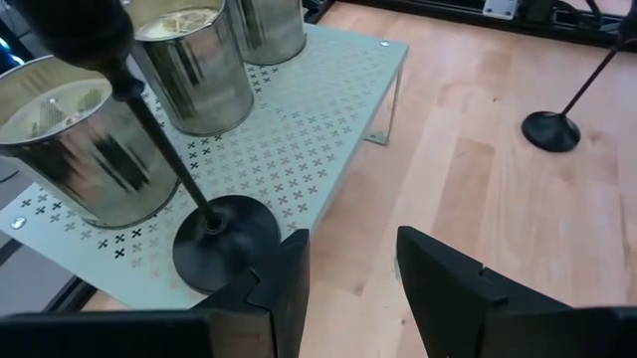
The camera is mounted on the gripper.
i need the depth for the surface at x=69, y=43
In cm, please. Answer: 8.2 cm
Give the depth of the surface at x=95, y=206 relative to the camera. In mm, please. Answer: 198 mm
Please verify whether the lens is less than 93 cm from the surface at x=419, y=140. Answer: Yep
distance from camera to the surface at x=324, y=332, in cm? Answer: 30.6 cm
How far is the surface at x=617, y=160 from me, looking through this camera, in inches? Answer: 15.8 in
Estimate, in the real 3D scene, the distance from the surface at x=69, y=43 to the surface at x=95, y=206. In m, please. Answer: 0.148 m
